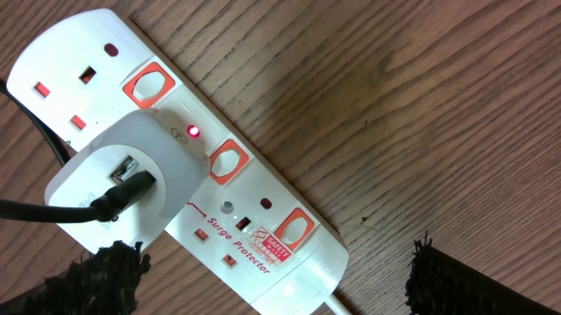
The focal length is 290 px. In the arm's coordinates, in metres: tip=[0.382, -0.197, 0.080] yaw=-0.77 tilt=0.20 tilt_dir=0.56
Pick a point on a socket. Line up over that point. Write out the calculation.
Socket: at (262, 222)
Spot straight below the gripper: (273, 191)
Gap right in the picture ≈ -0.006 m
Gap up in the picture ≈ -0.017 m
Picture right, in the arm's axes = (cos(yaw), sin(yaw)) = (cos(-0.77), sin(-0.77)) = (0.718, -0.696)
Picture up, in the arm's axes = (-sin(yaw), cos(yaw)) = (0.696, 0.718)
Move = gap right · picture right + gap up · picture up = -0.006 · (0.718, -0.696) + (-0.017) · (0.696, 0.718) = (-0.016, -0.008) m
Goal = tip + move = (0.382, -0.197) + (-0.016, -0.008) = (0.366, -0.205) m
Distance to move = √((-0.016)² + (-0.008)²) = 0.018 m
Lined up before the move (within 0.02 m)? 0.018 < 0.02, so yes
